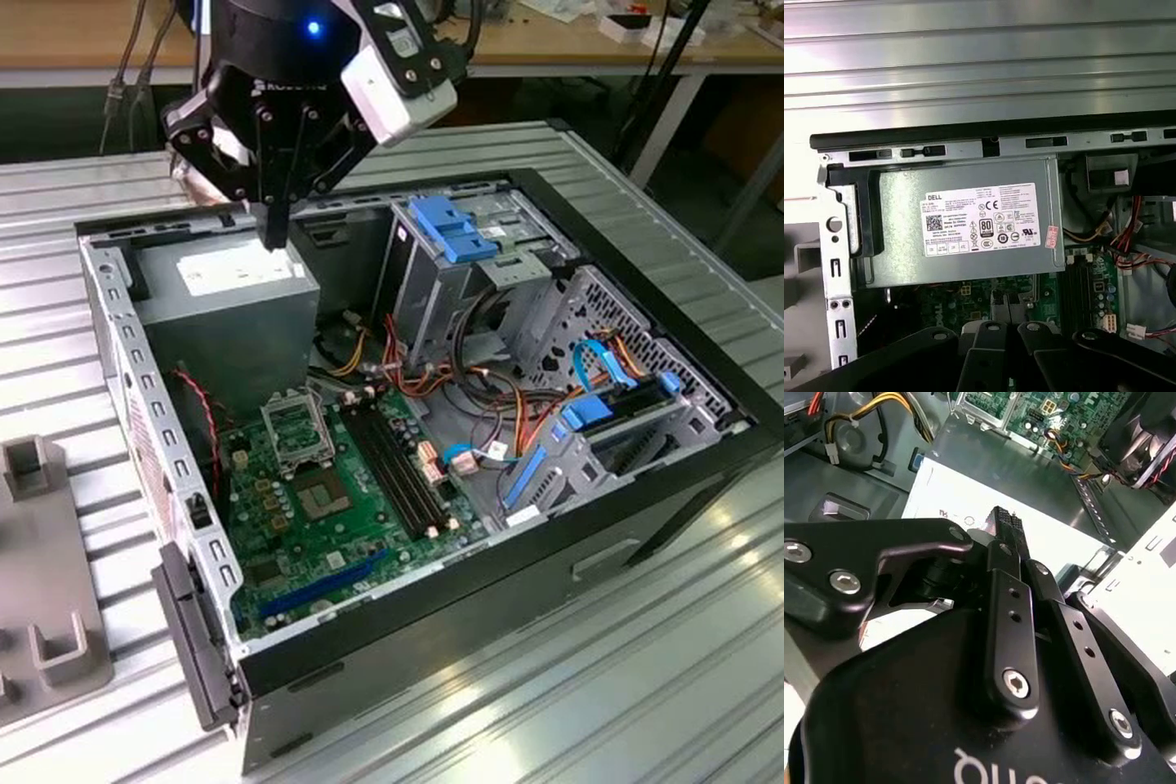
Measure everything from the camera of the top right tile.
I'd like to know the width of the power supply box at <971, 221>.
About 8 cm.
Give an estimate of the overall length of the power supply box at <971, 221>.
About 12 cm.
